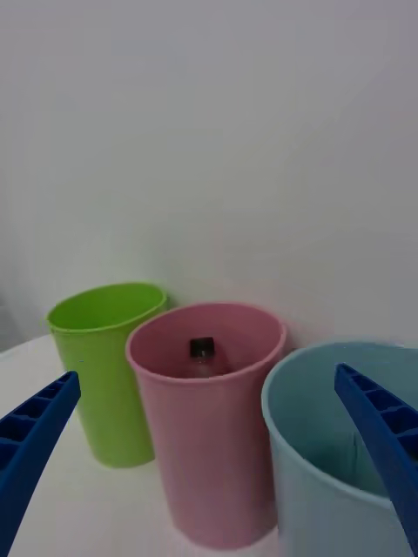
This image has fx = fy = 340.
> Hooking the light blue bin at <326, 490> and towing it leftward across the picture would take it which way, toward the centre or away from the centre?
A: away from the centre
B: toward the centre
B
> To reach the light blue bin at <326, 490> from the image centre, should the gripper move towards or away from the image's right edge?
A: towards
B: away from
A
